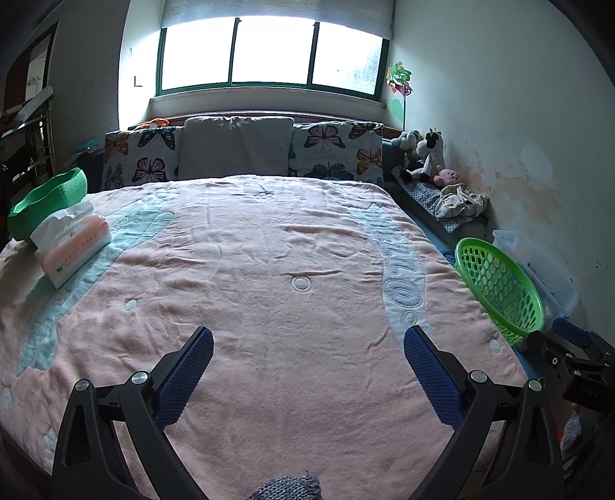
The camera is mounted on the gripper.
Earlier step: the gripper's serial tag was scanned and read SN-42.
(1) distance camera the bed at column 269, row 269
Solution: about 32.2 cm
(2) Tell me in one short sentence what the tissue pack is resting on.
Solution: The tissue pack is resting on the pink and blue blanket.
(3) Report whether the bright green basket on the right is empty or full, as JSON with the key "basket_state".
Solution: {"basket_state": "empty"}
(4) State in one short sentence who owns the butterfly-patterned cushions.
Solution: The photo doesn't show who owns the butterfly-patterned cushions, so I can't tell.
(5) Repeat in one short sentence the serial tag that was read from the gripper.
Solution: The gripper's serial tag read SN-42.
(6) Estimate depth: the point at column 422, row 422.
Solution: about 17.0 cm
